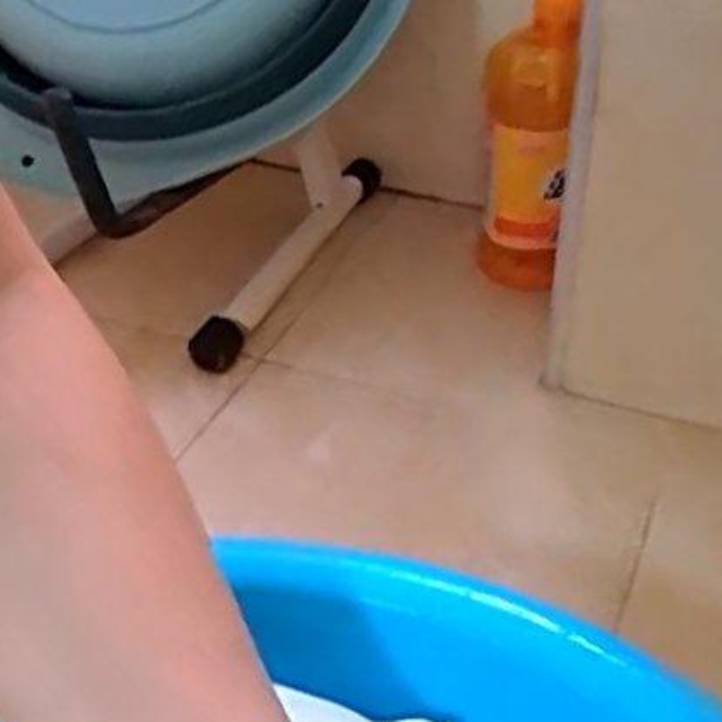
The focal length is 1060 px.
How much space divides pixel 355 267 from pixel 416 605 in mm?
559

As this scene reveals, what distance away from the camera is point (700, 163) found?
2.107 feet

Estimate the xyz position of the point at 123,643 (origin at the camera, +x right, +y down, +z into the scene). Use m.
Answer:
(-0.062, 0.075, 0.286)

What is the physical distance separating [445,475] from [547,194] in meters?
0.24

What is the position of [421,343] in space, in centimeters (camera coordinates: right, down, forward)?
(4.8, -1.3, 81.2)

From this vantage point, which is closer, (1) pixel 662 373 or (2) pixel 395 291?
(1) pixel 662 373

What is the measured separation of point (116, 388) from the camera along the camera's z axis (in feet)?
1.00

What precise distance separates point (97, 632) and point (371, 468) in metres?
0.41

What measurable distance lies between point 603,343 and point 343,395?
7.26 inches

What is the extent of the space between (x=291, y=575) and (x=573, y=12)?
0.49 metres

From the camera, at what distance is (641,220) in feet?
2.23

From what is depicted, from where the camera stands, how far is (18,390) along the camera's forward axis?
11.31 inches

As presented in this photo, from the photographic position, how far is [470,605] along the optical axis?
14.99 inches

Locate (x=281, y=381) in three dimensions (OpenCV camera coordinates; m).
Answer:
(-0.056, 0.015, 0.767)

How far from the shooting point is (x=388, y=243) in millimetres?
934

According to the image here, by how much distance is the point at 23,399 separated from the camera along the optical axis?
0.29m

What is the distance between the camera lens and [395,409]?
72.4 centimetres

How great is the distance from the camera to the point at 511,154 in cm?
78.0

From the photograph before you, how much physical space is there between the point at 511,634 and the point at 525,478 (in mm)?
286
